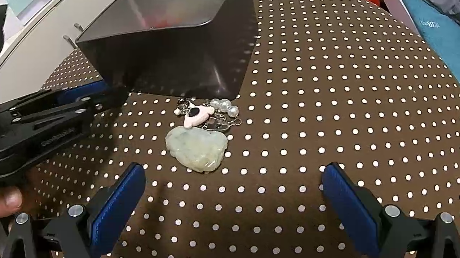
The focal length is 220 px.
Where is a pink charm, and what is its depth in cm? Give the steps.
Position in the image: (198, 114)
Opposite edges: (185, 127), (206, 106)
Size in the image = √((206 - 185)² + (127 - 106)²) = 30 px
Physical size ≈ 2.1 cm
Distance = focal length × physical size / size in the image = 220 × 2.1 / 30 = 15.4 cm
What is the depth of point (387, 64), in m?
0.16
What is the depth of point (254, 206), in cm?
11.6
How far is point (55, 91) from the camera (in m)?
0.17
